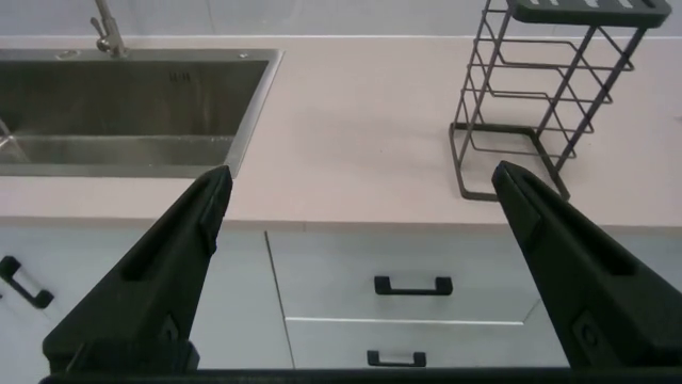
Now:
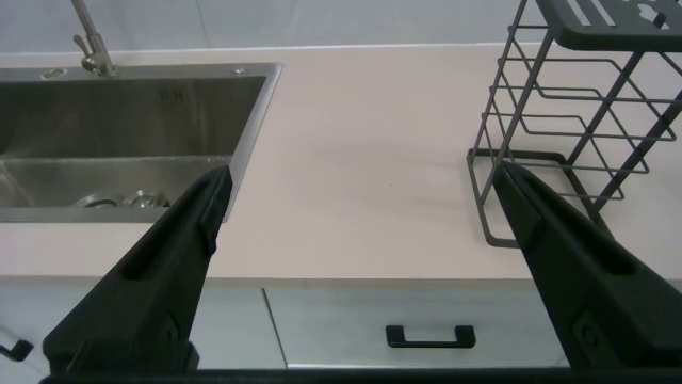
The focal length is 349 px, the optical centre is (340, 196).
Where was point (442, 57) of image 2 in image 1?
[431, 49]
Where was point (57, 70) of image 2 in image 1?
[70, 52]
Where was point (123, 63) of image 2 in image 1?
[134, 46]
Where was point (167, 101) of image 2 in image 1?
[175, 83]
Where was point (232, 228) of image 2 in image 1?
[241, 182]
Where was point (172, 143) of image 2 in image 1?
[177, 123]
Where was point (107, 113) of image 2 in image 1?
[117, 93]
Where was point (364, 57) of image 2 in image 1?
[359, 47]
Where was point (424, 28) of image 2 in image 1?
[415, 22]
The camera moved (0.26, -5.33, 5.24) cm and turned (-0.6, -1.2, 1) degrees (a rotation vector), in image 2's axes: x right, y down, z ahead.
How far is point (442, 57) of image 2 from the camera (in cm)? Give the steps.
In image 1: (431, 49)
Lens distortion: small
With the camera's turn undone = (431, 49) rotated by (0.6, 1.2, -1) degrees = (437, 42)
Disparity in y = 42 - 57 = -15 px
Pixels from centre = 42 - 196 = -154 px
Depth = (focal length * move down - pixels from centre * move ahead) / disparity = (349 * (-5.33) - (-154) * 5.24) / (-15) = (-1860.17 - (-806.96)) / (-15) = -1053.21 / (-15) = 70.2 cm
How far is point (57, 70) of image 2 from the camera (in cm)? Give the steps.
In image 1: (70, 52)
Lens distortion: small
With the camera's turn undone = (70, 52) rotated by (0.6, 1.2, -1) degrees = (78, 55)
Disparity in x = 78 - 57 = 21 px
Pixels from centre = 78 - 340 = -262 px
Depth = (focal length * move right - pixels from centre * move ahead) / disparity = (349 * 0.26 - (-262) * 5.24) / 21 = (90.74 - (-1372.88)) / 21 = 1463.62 / 21 = 69.7 cm
